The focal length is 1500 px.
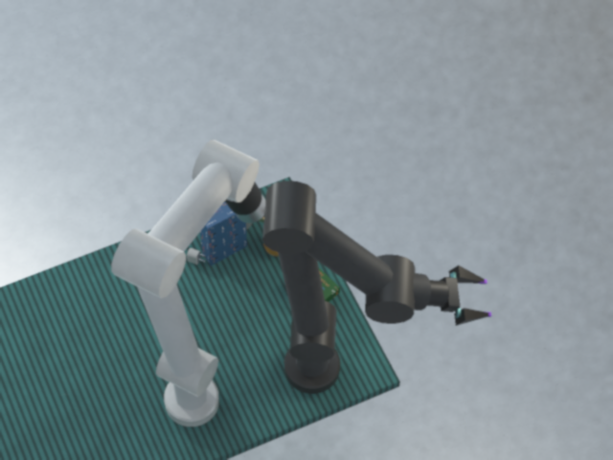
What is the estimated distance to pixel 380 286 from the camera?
2.81m

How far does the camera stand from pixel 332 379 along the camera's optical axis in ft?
10.60

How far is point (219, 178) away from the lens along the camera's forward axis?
277.3 cm

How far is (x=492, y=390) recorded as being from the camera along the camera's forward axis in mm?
4145

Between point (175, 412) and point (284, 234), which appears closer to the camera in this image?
point (284, 234)

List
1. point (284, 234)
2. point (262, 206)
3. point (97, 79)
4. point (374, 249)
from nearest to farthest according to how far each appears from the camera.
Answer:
point (284, 234) < point (262, 206) < point (374, 249) < point (97, 79)

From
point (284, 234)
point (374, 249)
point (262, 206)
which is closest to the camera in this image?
point (284, 234)

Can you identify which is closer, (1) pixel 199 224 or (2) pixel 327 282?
(1) pixel 199 224

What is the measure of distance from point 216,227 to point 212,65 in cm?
151.4

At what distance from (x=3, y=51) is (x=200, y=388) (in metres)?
2.03

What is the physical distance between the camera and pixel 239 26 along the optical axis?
4786mm

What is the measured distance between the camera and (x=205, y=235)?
331.0cm

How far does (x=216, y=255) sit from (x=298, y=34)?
5.110 feet

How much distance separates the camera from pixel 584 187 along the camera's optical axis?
4488 mm

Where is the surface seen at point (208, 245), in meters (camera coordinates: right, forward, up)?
(-0.219, 3.334, -0.035)

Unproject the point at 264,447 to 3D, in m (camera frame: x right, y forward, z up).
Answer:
(-0.113, 4.053, -0.588)

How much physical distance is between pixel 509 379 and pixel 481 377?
7.7cm

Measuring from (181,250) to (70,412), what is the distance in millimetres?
750

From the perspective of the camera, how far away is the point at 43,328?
332.3 cm

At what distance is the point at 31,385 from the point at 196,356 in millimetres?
472

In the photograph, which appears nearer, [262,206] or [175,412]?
[262,206]

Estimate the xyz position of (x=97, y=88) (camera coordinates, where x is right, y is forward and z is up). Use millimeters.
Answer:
(-651, 4656, 440)

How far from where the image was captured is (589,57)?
4738 millimetres
